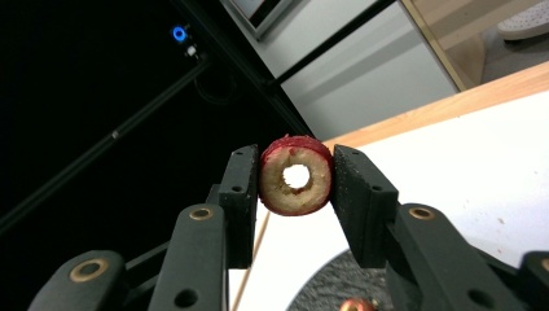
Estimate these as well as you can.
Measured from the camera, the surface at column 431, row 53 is 1.40 meters away.
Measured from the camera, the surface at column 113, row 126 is 1.30 meters away.
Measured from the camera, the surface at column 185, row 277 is 0.05 meters away.
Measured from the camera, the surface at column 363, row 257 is 0.08 meters away.
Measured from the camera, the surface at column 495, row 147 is 0.27 meters away.
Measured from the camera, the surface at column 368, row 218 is 0.08 meters away.
